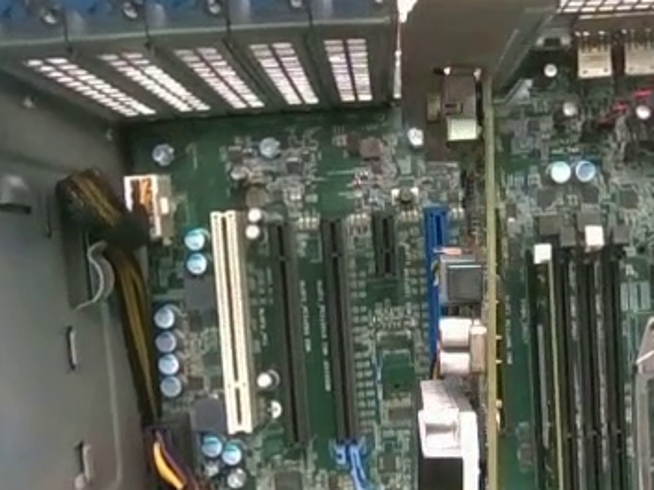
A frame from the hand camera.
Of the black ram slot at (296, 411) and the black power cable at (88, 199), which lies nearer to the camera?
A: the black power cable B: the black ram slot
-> A
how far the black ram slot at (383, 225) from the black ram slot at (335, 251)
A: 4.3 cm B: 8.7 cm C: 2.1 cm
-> C
